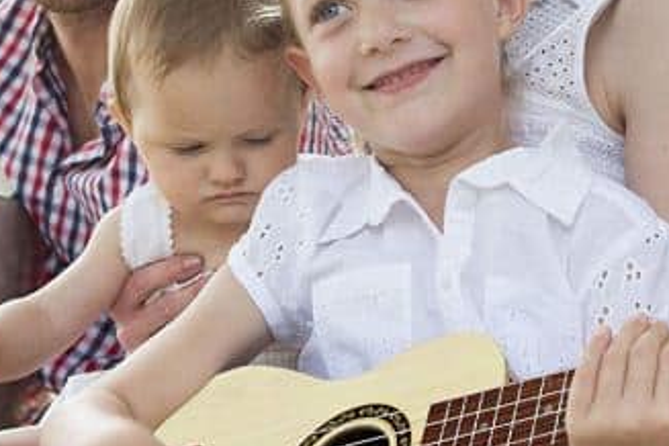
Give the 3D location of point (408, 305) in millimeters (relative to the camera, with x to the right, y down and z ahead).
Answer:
(54, 61, 1315)

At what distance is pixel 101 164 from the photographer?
6.66 feet

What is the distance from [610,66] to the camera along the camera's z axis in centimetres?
143

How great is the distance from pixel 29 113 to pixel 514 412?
3.76 feet

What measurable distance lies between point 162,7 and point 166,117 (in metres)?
0.11

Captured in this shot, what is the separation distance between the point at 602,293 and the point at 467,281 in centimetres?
10

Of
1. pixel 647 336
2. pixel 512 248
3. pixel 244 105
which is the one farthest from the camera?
pixel 244 105

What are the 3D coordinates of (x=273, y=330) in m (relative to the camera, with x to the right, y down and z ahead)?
(-0.05, 0.08, 1.41)

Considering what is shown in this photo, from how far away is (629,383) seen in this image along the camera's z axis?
3.38 ft

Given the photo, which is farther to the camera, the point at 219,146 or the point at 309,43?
the point at 219,146

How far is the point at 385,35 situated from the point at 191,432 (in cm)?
32

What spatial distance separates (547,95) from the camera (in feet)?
4.71

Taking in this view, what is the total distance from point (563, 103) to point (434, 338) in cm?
27

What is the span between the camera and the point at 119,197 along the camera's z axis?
1.98 m

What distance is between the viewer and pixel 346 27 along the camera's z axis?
1328mm

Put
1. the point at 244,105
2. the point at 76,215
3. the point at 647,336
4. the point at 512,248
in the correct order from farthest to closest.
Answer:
1. the point at 76,215
2. the point at 244,105
3. the point at 512,248
4. the point at 647,336

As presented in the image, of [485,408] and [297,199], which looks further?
[297,199]

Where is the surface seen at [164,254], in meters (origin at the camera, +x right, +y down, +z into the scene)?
(-0.16, 0.03, 1.75)

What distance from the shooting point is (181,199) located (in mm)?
1710

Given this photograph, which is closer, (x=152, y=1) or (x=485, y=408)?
(x=485, y=408)

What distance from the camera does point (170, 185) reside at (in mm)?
1702

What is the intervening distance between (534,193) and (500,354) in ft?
0.48

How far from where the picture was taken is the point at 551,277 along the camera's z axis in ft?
4.16
